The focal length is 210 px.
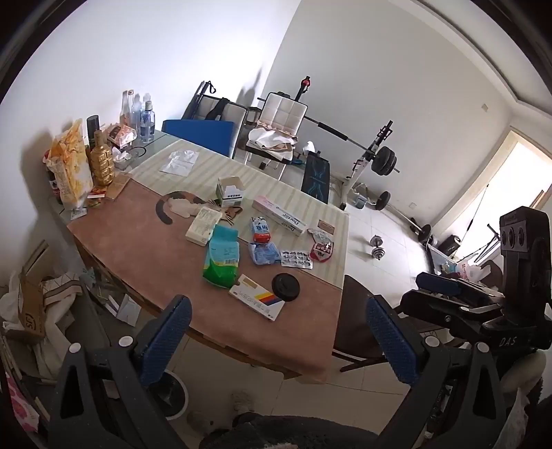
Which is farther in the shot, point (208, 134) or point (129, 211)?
point (208, 134)

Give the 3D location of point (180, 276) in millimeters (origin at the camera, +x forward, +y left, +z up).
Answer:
(386, 200, -86)

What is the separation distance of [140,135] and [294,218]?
2.078ft

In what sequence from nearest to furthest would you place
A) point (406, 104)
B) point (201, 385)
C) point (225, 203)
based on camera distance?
point (225, 203) < point (201, 385) < point (406, 104)

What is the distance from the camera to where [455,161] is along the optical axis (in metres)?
1.97

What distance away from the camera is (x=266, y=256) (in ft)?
1.65

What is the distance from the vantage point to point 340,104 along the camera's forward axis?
2.04 metres

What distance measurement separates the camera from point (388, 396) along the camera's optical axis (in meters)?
1.02

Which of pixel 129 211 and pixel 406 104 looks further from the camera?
pixel 406 104

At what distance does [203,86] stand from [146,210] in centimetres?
114.1

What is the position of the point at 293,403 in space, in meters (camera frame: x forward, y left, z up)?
(0.866, -0.067, -0.903)

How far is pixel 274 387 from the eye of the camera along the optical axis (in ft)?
2.94

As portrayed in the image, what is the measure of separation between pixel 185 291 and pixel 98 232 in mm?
245

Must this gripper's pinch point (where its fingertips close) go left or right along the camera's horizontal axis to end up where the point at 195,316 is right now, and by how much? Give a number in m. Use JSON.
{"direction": "left", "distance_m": 0.159}

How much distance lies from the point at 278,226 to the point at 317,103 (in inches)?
84.93

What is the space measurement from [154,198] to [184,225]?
114 mm

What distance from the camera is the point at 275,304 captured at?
43.6 cm

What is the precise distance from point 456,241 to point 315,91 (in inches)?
117.03

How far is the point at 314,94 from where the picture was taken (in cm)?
203.7

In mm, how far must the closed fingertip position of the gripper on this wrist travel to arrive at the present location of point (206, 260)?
326

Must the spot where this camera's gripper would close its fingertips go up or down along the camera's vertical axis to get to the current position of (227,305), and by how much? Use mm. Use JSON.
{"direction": "down", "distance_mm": 107}

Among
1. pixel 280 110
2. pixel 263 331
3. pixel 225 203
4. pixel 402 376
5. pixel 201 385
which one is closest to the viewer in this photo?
pixel 402 376

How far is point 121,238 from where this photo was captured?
365 mm

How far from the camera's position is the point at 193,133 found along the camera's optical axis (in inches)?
40.00

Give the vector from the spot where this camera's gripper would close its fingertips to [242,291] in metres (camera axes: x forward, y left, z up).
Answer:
(0.294, 0.077, -0.086)

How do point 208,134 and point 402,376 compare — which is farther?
point 208,134

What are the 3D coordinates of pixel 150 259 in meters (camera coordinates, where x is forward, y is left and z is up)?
(0.375, 0.264, -0.054)
